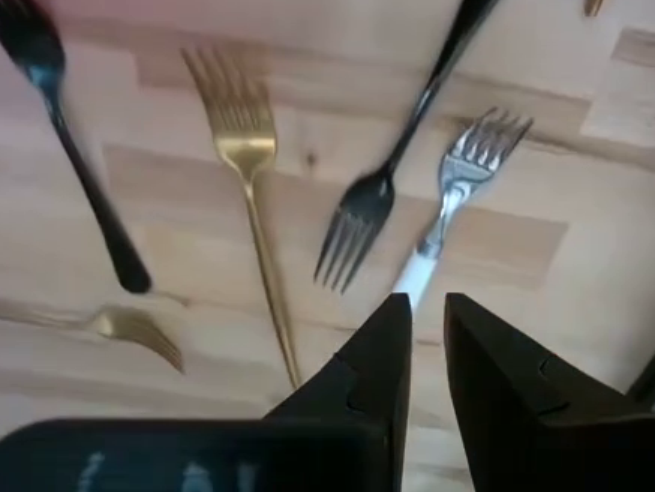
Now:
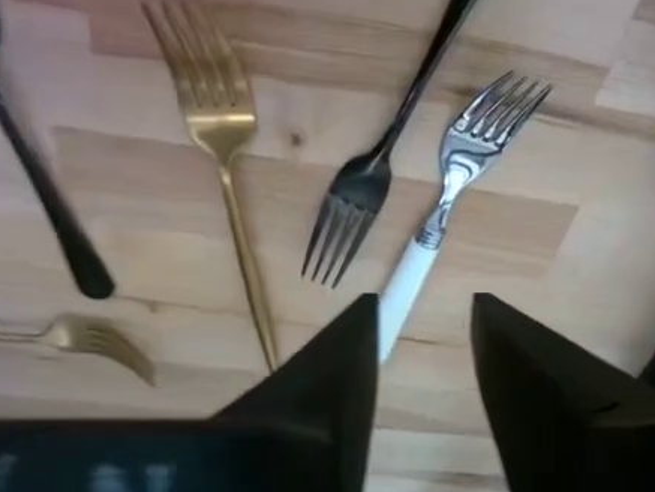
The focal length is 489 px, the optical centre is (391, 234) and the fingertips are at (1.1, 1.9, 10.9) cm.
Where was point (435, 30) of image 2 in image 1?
[433, 67]
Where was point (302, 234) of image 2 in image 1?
[315, 243]
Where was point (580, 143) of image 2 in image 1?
[570, 167]
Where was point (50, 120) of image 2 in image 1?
[102, 140]
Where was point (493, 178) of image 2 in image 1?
[488, 197]
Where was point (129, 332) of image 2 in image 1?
[163, 323]
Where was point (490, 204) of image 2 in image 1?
[486, 220]
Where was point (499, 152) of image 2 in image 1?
[492, 175]
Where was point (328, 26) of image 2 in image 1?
[340, 64]
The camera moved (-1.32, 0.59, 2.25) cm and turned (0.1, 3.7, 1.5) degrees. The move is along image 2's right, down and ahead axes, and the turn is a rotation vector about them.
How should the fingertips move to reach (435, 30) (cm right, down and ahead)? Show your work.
Match in image 1: (433, 67)
Lens distortion: small
Corrected for the turn = (433, 67) rotated by (-0.1, -3.7, -1.5) degrees = (397, 68)
Shift in x = 397 − 435 = -38 px
Pixels from centre = 397 − 391 = 6 px
Depth = (focal length × move right − pixels from centre × move ahead) / shift = (489 × (-1.32) − 6 × 2.25) / (-38) = (-645.48 − 13.5) / (-38) = -658.98 / (-38) = 17.3 cm
Right of the camera = (x − centre x) × depth / focal length = (435 − 391) × 17.3 / 489 = 1.6 cm
Down from the camera = (y − centre y) × depth / focal length = (30 − 234) × 17.3 / 489 = -7.2 cm
From the fingertips = (right, down, depth) − fingertips = (1.6, -7.2, 17.3) − (1.1, 1.9, 10.9) = (0.5, -9.1, 6.4) cm
Is that point where the fingertips would close? no
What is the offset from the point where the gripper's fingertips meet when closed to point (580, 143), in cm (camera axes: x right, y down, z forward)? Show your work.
Match in image 1: (570, 167)
Lens distortion: small
Corrected for the turn = (570, 167) rotated by (-0.1, -3.7, -1.5) degrees = (533, 165)
Shift in x = 533 − 580 = -47 px
Pixels from centre = 533 − 391 = 142 px
Depth = (focal length × move right − pixels from centre × move ahead) / shift = (489 × (-1.32) − 142 × 2.25) / (-47) = (-645.48 − 319.5) / (-47) = -964.98 / (-47) = 20.5 cm
Right of the camera = (x − centre x) × depth / focal length = (580 − 391) × 20.5 / 489 = 7.9 cm
Down from the camera = (y − centre y) × depth / focal length = (143 − 234) × 20.5 / 489 = -3.8 cm
From the fingertips = (right, down, depth) − fingertips = (7.9, -3.8, 20.5) − (1.1, 1.9, 10.9) = (6.8, -5.7, 9.6) cm
Is that point where the fingertips would close? no
